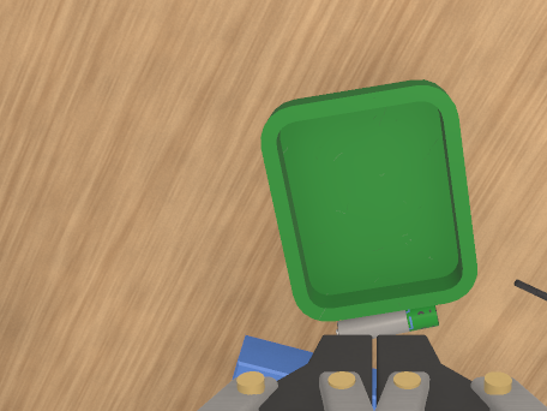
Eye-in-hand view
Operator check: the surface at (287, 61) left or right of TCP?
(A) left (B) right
A
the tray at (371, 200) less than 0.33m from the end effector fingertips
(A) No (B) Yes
B
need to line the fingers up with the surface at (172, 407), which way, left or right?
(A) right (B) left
B
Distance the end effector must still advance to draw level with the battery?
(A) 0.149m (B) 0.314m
A
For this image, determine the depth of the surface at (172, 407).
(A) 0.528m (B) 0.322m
B
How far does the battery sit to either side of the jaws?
Right by 0.007m.
